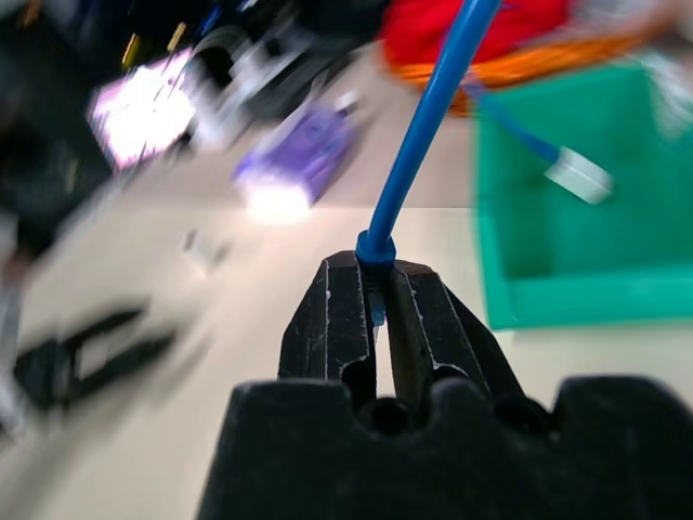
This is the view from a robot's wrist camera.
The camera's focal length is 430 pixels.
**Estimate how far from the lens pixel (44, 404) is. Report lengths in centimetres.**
32cm.

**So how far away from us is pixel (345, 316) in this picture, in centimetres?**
7cm.

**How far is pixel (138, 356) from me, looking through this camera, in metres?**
0.36m.

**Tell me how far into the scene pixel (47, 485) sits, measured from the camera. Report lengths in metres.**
0.32m.

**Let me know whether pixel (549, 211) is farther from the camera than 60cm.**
Nope.

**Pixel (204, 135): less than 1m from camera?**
Yep.

